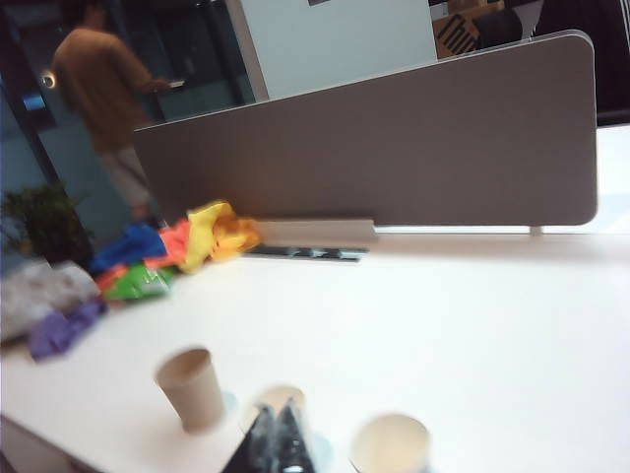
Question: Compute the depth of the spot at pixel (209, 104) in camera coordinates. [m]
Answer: about 3.688 meters

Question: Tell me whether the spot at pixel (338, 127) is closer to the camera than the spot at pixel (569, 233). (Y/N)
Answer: N

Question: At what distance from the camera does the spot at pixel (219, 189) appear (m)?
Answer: about 1.233 meters

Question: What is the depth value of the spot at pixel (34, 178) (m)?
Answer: about 2.895 meters

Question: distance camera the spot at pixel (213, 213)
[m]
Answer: about 1.143 meters

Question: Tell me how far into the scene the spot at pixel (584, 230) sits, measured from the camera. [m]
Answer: about 0.825 meters

